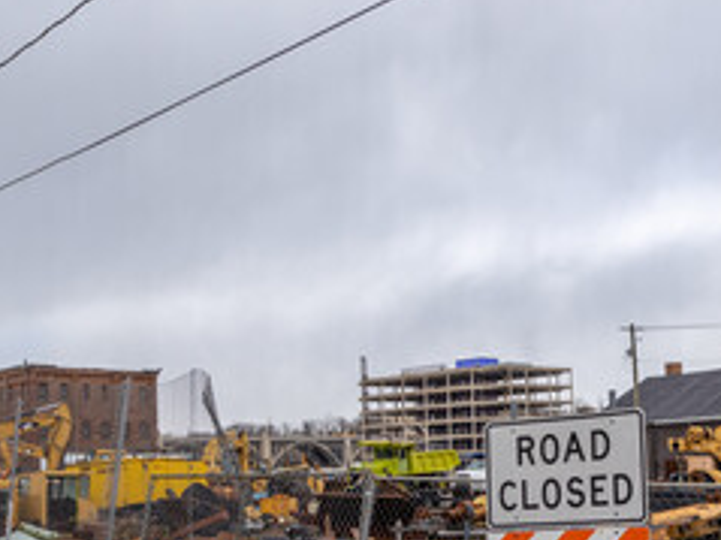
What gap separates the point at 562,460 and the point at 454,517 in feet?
40.2

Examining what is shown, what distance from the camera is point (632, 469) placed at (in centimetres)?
664

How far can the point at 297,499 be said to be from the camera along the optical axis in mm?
22383

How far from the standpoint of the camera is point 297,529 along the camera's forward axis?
724 inches

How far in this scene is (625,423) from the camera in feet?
22.0

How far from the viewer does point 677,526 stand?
2180cm

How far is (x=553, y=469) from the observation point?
7.07m

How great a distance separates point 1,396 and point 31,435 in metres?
3.92

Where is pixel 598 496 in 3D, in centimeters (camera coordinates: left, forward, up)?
(-147, 679, -140)

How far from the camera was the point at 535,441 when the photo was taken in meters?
7.20

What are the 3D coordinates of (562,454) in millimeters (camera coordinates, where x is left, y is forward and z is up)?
(-1289, 7037, -1176)

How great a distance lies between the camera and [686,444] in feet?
88.4

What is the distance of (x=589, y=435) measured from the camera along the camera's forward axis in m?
6.89

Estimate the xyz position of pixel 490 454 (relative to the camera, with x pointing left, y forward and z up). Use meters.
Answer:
(-0.89, 7.58, -1.25)
